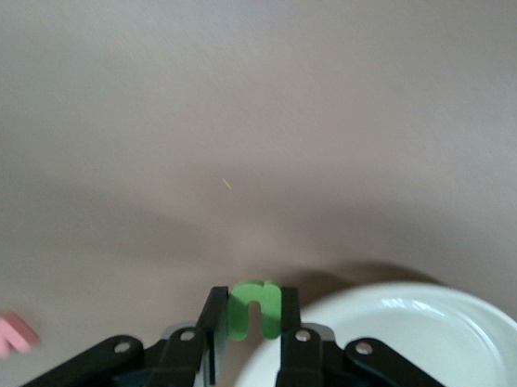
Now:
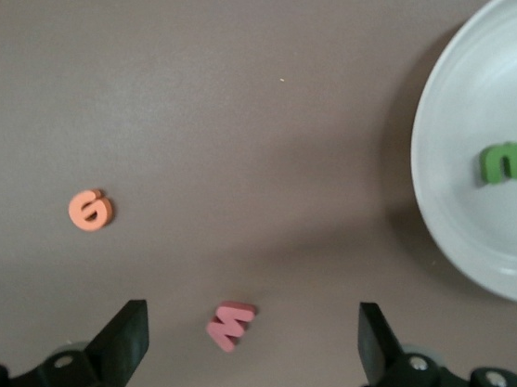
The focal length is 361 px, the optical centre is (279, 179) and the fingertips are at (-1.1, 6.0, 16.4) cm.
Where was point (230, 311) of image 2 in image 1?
[6, 328]
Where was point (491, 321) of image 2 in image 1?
out of view
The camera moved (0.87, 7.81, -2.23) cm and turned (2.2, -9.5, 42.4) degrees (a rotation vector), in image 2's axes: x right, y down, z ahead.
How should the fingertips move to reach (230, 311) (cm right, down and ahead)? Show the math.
In image 1: (6, 328)
Lens distortion: small
With the camera's turn undone = (6, 328) rotated by (-2.2, 9.5, -42.4) degrees = (241, 451)
Disparity in y = 451 - 311 = 140 px
Pixels from centre = 451 - 179 = 272 px
Depth = (focal length * move down - pixels from centre * move ahead) / disparity = (361 * 7.81 - 272 * (-2.23)) / 140 = (2819.41 - (-606.56)) / 140 = 3425.97 / 140 = 24.5 cm
Right of the camera = (x - centre x) * depth / focal length = (230 - 279) * 24.5 / 361 = -3.3 cm
Down from the camera = (y - centre y) * depth / focal length = (311 - 179) * 24.5 / 361 = 9.0 cm
Offset = (right, down, depth) - fingertips = (-3.3, 9.0, 24.5) - (-1.1, 6.0, 16.4) = (-2.2, 3.0, 8.1) cm
Would closing now pinch that exact spot? no
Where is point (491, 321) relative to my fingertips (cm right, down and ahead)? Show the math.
In image 1: out of view, so can't triangulate
Depth ~ 25.2 cm
Right of the camera ~ 15.0 cm
Down from the camera ~ 10.1 cm
Offset = (right, down, depth) - fingertips = (15.0, 10.1, 25.2) - (-1.1, 6.0, 16.4) = (16.1, 4.1, 8.8) cm
Would closing now pinch that exact spot? no
